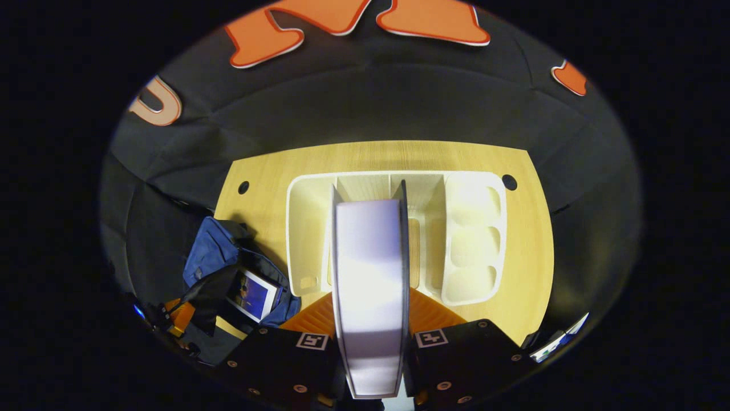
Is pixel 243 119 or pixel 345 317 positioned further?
pixel 243 119

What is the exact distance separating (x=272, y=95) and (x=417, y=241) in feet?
1.502

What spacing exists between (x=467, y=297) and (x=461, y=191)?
182 millimetres

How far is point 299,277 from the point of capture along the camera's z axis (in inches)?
11.87

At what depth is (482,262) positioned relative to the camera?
0.222 m

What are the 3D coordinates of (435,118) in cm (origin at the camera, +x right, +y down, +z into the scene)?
(15.1, -22.5, 33.0)

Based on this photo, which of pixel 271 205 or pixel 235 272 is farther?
pixel 271 205

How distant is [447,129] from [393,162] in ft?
0.587

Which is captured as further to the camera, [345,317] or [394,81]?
[394,81]

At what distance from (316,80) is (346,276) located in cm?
31.9

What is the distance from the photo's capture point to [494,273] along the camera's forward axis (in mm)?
213

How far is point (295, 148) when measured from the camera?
1.760ft

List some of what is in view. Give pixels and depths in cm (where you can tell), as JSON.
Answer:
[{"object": "bookshelf", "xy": [473, 228], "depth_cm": 23.4}, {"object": "open schoolbag", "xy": [208, 251]}, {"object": "blue-covered book", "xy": [252, 294], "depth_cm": 36.0}]

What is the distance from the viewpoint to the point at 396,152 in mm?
480

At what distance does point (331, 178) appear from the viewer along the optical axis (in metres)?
0.276

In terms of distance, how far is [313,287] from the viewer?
353mm

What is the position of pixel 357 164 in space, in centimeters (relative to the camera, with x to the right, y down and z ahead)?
(-2.3, -14.3, 49.0)

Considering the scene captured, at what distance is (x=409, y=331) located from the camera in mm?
74
